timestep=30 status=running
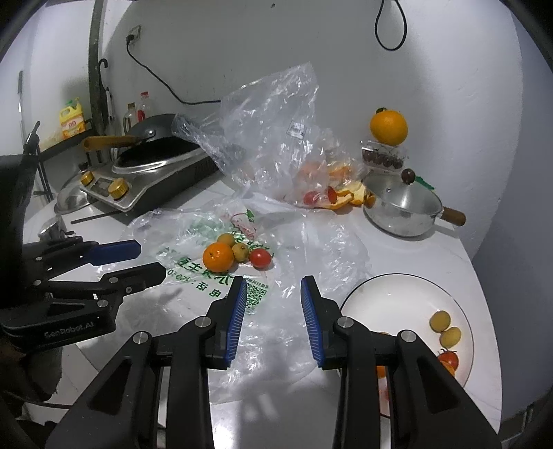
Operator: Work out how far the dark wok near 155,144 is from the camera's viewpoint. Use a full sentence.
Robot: The dark wok near 155,144 appears at a camera distance of 448 mm.
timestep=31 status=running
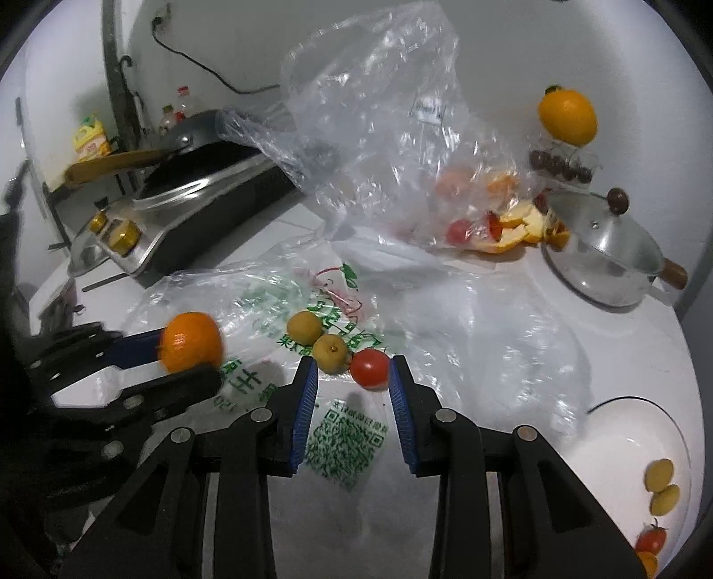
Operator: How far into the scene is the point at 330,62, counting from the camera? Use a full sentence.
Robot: The distance between the camera and the point at 330,62 comes out to 183 mm.
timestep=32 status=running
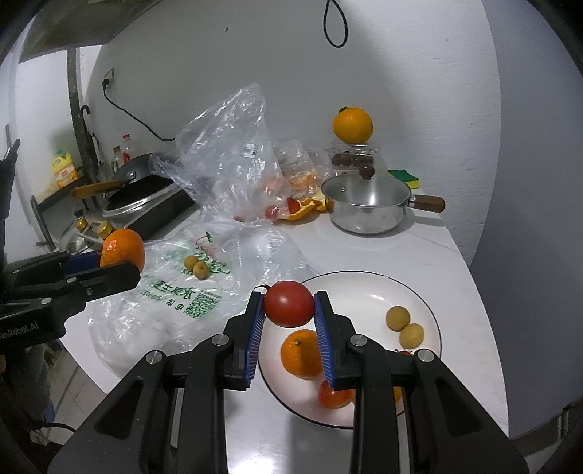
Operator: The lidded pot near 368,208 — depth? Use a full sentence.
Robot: The lidded pot near 368,208 is at a depth of 329 mm.
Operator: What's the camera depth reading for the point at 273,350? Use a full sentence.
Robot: From the viewpoint of this photo, the point at 273,350 is 199 mm away.
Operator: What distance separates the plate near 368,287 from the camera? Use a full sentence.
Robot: The z-distance from the camera to the plate near 368,287 is 249 mm.
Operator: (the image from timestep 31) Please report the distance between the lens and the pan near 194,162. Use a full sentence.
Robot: By my estimate, the pan near 194,162 is 332 mm from the camera.
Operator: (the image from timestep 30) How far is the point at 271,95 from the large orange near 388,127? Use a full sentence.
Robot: A straight line from the point at 271,95 to the large orange near 388,127 would be 282 mm long.
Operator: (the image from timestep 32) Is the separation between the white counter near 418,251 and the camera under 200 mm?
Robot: nope
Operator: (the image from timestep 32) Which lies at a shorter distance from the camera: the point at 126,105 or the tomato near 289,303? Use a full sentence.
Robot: Depth-wise, of the point at 126,105 and the tomato near 289,303, the nearer is the tomato near 289,303.
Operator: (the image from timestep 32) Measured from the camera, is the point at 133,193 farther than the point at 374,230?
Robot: yep
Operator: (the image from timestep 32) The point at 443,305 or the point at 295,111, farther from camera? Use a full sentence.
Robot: In terms of distance to the camera, between the point at 443,305 and the point at 295,111 the larger belongs to the point at 295,111.
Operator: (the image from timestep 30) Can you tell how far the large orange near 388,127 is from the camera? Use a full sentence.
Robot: Seen from the camera, the large orange near 388,127 lies at a depth of 403 mm.
